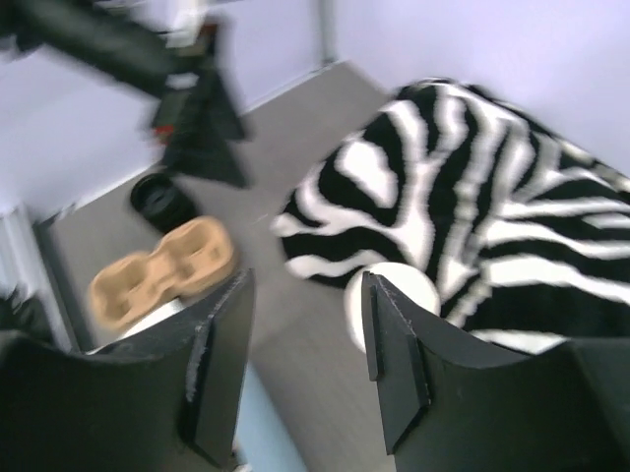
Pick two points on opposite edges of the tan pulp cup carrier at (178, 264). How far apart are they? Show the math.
True size ≈ 21.7 cm
Edges: (93, 311), (229, 238)
Size in the image = √((229 - 93)² + (311 - 238)²) = 154 px
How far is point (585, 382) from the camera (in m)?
0.035
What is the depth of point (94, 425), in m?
0.050
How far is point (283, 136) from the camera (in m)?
0.776
